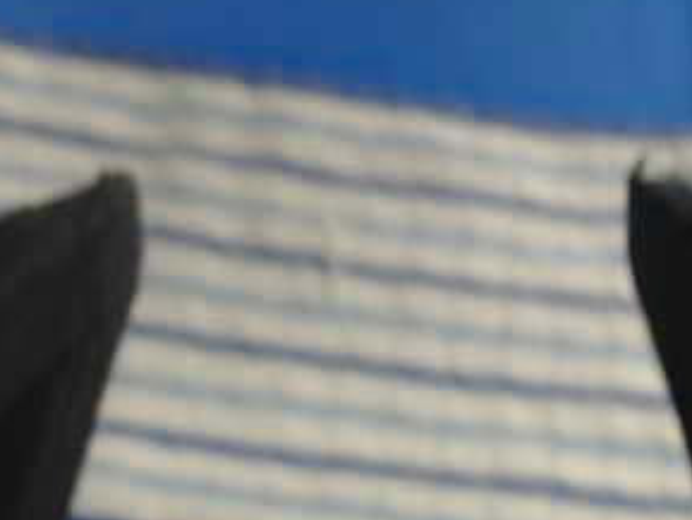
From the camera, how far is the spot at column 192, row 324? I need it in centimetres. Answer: 38.6 centimetres.
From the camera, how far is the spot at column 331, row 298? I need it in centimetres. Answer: 39.5 centimetres.
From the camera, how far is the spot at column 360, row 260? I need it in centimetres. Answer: 40.2 centimetres.
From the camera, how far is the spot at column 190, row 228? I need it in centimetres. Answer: 40.1 centimetres.
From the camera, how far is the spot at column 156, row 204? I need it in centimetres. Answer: 40.4 centimetres.
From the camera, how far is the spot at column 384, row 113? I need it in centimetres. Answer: 42.8 centimetres.
